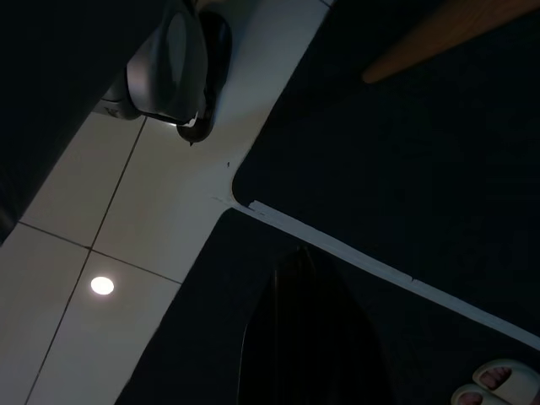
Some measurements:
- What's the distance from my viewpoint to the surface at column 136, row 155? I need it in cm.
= 62.2
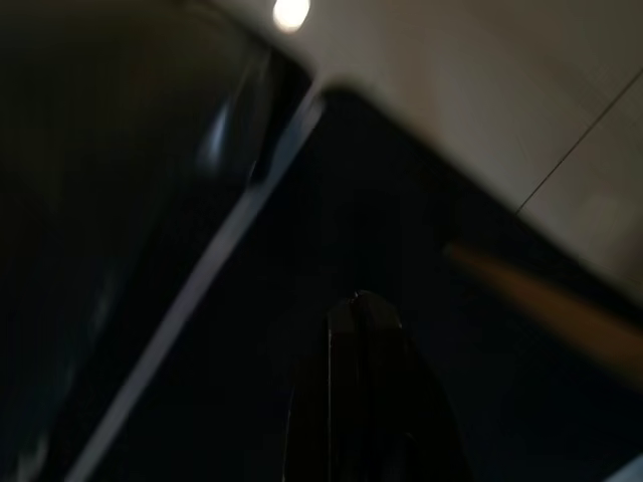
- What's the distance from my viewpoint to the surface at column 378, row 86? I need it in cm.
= 58.8
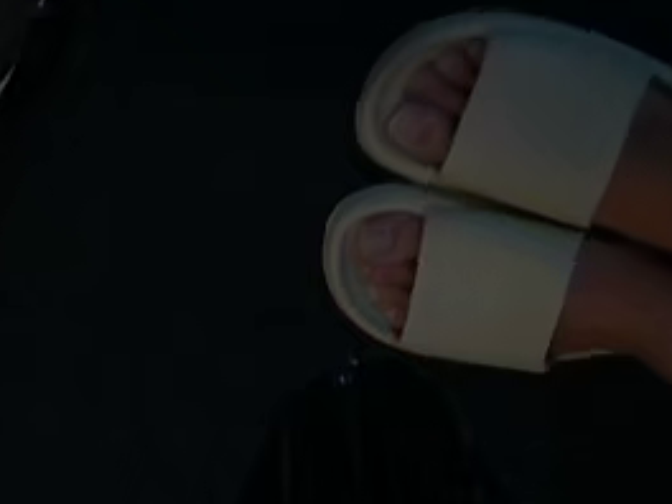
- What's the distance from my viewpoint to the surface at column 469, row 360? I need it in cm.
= 62.7
